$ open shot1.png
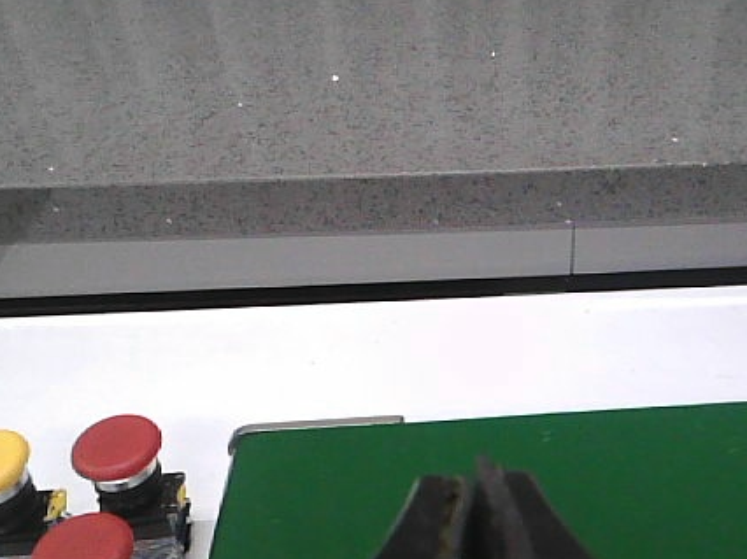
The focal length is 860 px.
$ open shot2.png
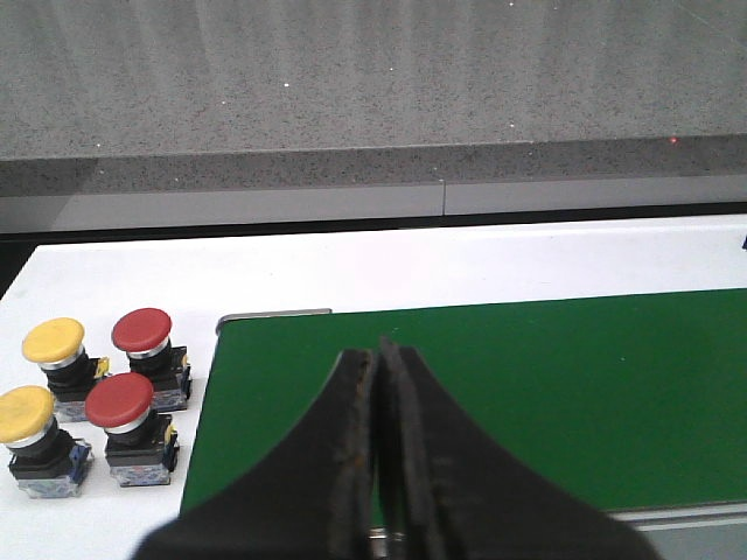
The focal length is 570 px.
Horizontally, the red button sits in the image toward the left.
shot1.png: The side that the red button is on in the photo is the left.
